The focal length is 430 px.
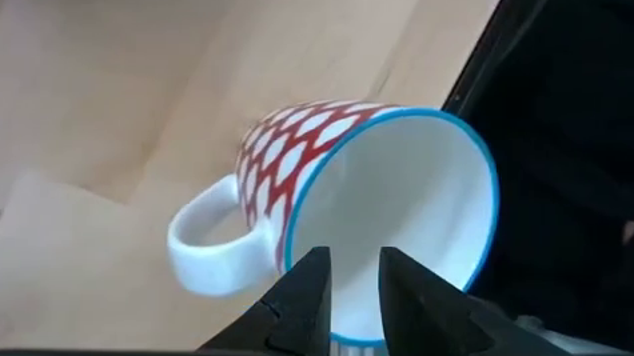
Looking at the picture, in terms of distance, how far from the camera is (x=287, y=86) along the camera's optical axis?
225 millimetres

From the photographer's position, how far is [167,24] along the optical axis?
0.641 ft

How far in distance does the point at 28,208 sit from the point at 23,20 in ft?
0.26

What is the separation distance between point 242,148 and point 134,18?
0.07 m

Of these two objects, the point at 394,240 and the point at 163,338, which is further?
the point at 163,338

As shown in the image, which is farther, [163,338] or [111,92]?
[163,338]

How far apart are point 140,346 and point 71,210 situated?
8.3 centimetres

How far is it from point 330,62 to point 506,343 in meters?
0.19

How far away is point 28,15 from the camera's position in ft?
0.57

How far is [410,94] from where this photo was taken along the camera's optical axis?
257 mm

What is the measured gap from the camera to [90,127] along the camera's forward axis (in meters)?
0.19

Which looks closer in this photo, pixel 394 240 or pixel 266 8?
pixel 394 240

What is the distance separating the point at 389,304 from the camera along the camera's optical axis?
0.09m

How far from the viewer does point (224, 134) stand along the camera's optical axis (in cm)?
21.8

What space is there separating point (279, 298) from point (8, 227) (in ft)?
0.56

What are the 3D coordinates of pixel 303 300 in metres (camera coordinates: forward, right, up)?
(0.074, -0.002, -0.021)

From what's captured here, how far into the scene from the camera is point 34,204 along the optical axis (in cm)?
19.1

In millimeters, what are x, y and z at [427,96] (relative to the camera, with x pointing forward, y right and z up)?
(264, 67, 49)

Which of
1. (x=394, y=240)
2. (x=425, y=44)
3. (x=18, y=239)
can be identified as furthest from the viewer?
(x=425, y=44)

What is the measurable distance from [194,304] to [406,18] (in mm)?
198

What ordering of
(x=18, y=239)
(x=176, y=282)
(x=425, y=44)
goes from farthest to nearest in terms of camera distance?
(x=425, y=44) > (x=176, y=282) > (x=18, y=239)

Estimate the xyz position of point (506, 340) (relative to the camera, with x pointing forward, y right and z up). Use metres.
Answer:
(0.061, 0.027, -0.023)

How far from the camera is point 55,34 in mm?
180
